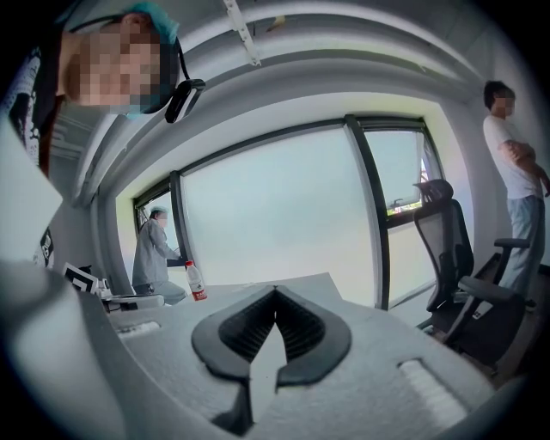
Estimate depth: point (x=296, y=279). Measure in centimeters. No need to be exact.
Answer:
65 centimetres.
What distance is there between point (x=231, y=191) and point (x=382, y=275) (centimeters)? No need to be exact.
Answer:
141 centimetres.
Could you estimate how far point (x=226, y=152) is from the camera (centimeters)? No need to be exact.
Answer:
98 centimetres.
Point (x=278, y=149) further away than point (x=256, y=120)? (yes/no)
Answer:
Yes.
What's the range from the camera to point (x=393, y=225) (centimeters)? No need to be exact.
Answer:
78 centimetres.
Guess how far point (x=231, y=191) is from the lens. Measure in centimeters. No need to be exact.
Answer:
106 centimetres.
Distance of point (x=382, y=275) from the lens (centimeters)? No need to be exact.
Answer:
80 centimetres.
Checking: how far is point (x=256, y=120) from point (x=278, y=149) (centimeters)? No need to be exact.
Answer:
30 centimetres.
